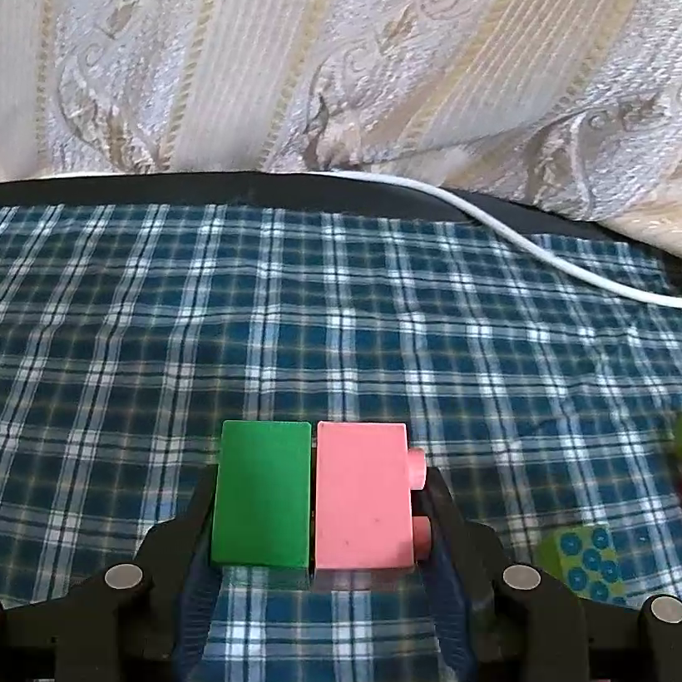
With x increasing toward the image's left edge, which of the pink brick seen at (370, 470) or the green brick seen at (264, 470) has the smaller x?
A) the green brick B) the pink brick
B
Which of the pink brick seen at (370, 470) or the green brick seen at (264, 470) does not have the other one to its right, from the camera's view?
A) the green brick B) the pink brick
B
